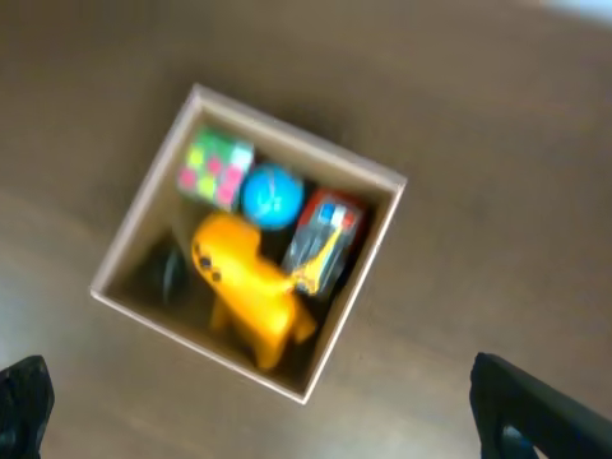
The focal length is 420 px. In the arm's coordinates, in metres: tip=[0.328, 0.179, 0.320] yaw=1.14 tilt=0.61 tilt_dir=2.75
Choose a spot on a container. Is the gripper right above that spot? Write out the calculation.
Container: pixel (142, 218)
Spot straight below the gripper: (260, 324)
Offset right in the image: about -0.100 m
Offset up in the image: about 0.088 m
Image right, in the arm's axes = (cos(yaw), sin(yaw)) = (cos(1.14), sin(1.14)) = (0.418, 0.909)
Image up, in the arm's axes = (-sin(yaw), cos(yaw)) = (-0.909, 0.418)
Move = offset right * image right + offset up * image up = -0.100 * (0.418, 0.909) + 0.088 * (-0.909, 0.418) = (-0.122, -0.054) m
Goal = tip + move = (0.328, 0.179) + (-0.122, -0.054) = (0.206, 0.125) m
Length of the move = sqrt((-0.122)^2 + (-0.054)^2) = 0.133 m
Lined up (within 0.02 m)? 0.133 >= 0.02, so no
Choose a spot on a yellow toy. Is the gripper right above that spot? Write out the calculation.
Yellow toy: pixel (247, 287)
Spot straight below the gripper: (260, 324)
Offset right in the image: about -0.011 m
Offset up in the image: about 0.031 m
Image right, in the arm's axes = (cos(yaw), sin(yaw)) = (cos(1.14), sin(1.14)) = (0.418, 0.909)
Image up, in the arm's axes = (-sin(yaw), cos(yaw)) = (-0.909, 0.418)
Move = offset right * image right + offset up * image up = -0.011 * (0.418, 0.909) + 0.031 * (-0.909, 0.418) = (-0.033, 0.003) m
Goal = tip + move = (0.328, 0.179) + (-0.033, 0.003) = (0.295, 0.182) m
Length of the move = sqrt((-0.033)^2 + 0.003^2) = 0.033 m
Lined up (within 0.02 m)? 0.033 >= 0.02, so no
